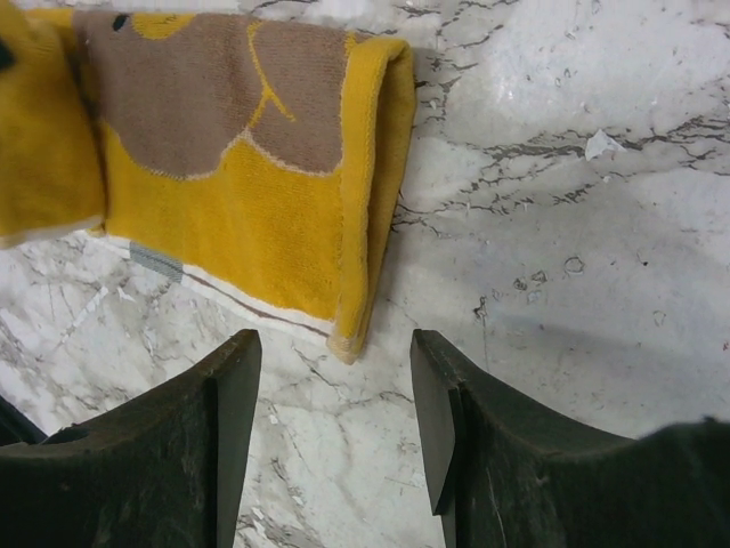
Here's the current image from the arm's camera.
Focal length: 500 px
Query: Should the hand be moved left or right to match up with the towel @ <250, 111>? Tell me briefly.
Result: With respect to the fingers, the towel @ <250, 111> is located on the left.
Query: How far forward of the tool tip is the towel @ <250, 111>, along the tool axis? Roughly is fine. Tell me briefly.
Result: Looking down the gripper's axis, the fingertips are behind the towel @ <250, 111> by 11 cm.
